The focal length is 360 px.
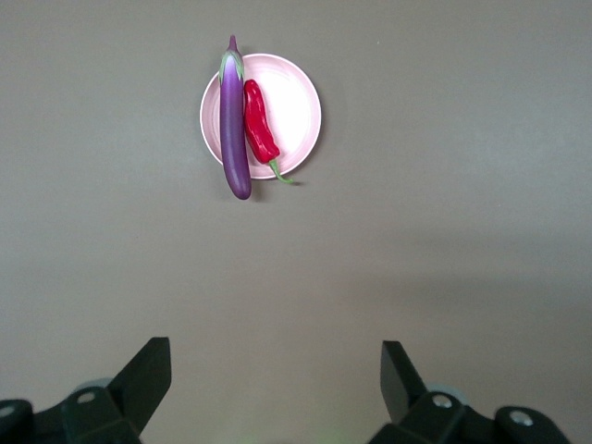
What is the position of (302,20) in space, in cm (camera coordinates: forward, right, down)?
(58.2, 0.6, -33.5)

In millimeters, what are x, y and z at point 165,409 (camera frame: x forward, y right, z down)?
(684, -258, 353)

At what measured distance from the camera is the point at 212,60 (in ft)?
1.96

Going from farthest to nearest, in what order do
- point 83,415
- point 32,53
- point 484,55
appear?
point 32,53
point 484,55
point 83,415

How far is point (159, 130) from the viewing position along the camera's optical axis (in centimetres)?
61.8

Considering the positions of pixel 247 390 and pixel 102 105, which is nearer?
pixel 102 105

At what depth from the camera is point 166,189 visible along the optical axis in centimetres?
63.0

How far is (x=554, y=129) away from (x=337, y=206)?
374mm

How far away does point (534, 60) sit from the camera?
0.57m

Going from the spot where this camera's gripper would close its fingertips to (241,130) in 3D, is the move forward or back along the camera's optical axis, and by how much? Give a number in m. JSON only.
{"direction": "forward", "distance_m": 0.392}

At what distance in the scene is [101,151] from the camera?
62.8cm

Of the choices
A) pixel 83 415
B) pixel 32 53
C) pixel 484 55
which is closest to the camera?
pixel 83 415

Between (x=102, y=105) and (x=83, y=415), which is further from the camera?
(x=102, y=105)

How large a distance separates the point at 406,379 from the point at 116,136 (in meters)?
0.65

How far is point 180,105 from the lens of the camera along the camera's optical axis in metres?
0.61

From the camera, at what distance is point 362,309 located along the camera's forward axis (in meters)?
0.64

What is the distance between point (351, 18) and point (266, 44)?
0.474ft

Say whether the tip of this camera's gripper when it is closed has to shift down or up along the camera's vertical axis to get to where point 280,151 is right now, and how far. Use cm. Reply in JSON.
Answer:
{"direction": "up", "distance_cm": 18.8}

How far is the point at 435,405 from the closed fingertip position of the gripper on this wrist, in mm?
80

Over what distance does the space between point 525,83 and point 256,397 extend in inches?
28.15

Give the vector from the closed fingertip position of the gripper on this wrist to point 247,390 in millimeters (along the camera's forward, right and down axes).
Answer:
(505, -86, 247)

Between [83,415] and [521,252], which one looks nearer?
[83,415]

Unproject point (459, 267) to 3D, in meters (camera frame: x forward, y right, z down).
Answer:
(0.617, 0.277, 0.072)

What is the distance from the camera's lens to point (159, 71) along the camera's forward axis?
0.60m

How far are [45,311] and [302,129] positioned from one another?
587mm

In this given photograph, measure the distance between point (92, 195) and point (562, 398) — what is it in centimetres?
91.4

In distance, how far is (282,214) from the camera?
0.62 meters
